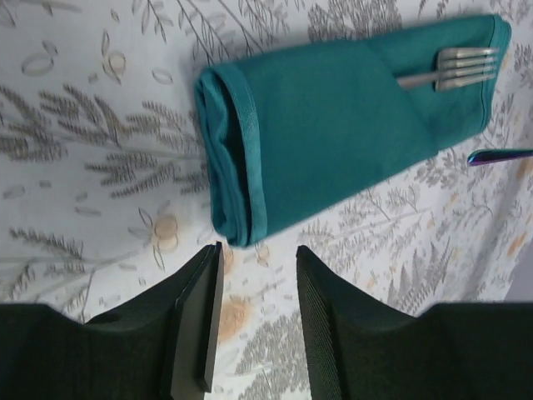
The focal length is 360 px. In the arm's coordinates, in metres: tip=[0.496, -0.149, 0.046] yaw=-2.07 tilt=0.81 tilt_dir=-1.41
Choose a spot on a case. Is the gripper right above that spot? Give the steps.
Case: pixel (324, 117)
Where the gripper would land: (239, 237)
Error right in the image ≈ 0.047 m
Error up in the image ≈ 0.048 m
Image right, in the arm's axes = (cos(yaw), sin(yaw)) = (cos(-2.07), sin(-2.07)) = (-0.479, -0.878)
Image up, in the arm's axes = (-sin(yaw), cos(yaw)) = (0.878, -0.479)
Move = error right · image right + error up · image up = 0.047 · (-0.479, -0.878) + 0.048 · (0.878, -0.479) = (0.020, -0.064) m
Target = tip + move = (0.496, -0.149) + (0.020, -0.064) = (0.516, -0.213) m
Distance to move = √(0.020² + (-0.064)²) = 0.067 m
Lined up (within 0.02 m)? 0.067 ≥ 0.02, so no
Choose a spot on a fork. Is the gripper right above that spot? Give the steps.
Fork: pixel (457, 65)
Where the gripper would land: (239, 237)
Error right in the image ≈ 0.180 m
Error up in the image ≈ 0.067 m
Image right, in the arm's axes = (cos(yaw), sin(yaw)) = (cos(-2.07), sin(-2.07)) = (-0.479, -0.878)
Image up, in the arm's axes = (-sin(yaw), cos(yaw)) = (0.878, -0.479)
Move = error right · image right + error up · image up = 0.180 · (-0.479, -0.878) + 0.067 · (0.878, -0.479) = (-0.027, -0.190) m
Target = tip + move = (0.496, -0.149) + (-0.027, -0.190) = (0.469, -0.339) m
Distance to move = √((-0.027)² + (-0.190)²) = 0.192 m
Lined up (within 0.02 m)? 0.192 ≥ 0.02, so no
